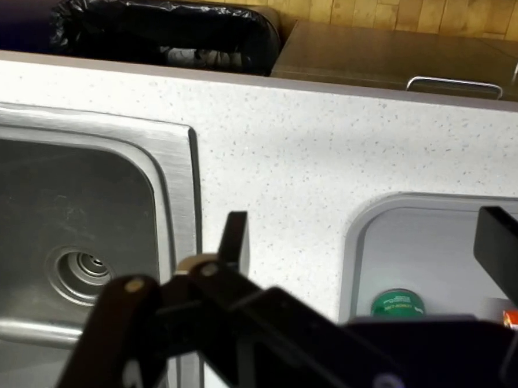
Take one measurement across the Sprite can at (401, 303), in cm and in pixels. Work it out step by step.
True size ≈ 5.4 cm
Edge pixels: (372, 303), (423, 303)
Size in pixels = 423 - 372 = 51 px
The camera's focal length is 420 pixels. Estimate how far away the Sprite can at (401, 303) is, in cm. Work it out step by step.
Depth = focal length × true size / size in pixels = 420 × 5.4 / 51 = 44.5 cm
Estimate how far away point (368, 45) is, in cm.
81.0
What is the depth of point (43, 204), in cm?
60.7
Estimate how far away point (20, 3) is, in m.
0.817
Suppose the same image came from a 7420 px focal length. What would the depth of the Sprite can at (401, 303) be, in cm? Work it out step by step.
Depth = focal length × true size / size in pixels = 7420 × 5.4 / 51 = 785.6 cm
